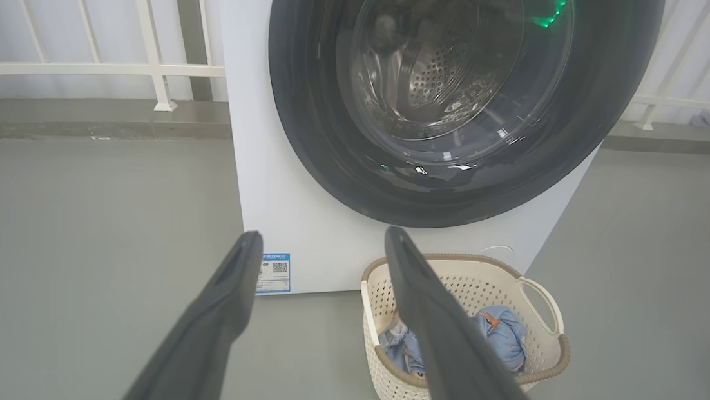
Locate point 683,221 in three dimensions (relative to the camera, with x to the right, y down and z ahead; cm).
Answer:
(112.2, 7.3, 110.3)

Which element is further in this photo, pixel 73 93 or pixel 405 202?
pixel 73 93

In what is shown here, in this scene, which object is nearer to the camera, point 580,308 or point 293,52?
point 293,52

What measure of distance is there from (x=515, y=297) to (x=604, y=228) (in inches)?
26.13

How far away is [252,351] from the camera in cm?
54.4

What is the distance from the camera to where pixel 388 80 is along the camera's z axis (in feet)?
1.522

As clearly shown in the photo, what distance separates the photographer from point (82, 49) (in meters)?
1.075

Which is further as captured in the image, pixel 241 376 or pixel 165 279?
pixel 165 279

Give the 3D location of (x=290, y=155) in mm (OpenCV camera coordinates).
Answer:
(-93, -64, 457)

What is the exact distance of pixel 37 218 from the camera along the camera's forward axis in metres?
0.744

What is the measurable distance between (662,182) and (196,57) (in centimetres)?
195.2

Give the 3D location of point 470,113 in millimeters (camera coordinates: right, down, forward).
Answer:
(186, -138, 524)

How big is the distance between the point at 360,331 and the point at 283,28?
52.4 centimetres

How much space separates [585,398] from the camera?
55.9 centimetres

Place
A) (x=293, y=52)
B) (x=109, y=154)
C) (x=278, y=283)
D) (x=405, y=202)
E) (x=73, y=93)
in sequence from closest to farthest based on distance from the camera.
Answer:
(x=293, y=52) → (x=405, y=202) → (x=278, y=283) → (x=109, y=154) → (x=73, y=93)

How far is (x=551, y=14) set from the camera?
423mm

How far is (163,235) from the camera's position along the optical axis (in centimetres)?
75.1

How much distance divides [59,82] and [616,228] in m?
2.164

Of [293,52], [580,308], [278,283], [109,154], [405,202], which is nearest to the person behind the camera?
[293,52]

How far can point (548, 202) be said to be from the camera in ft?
2.018

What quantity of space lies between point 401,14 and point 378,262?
1.261 ft

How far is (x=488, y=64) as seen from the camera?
482mm

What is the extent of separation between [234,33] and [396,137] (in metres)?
0.271
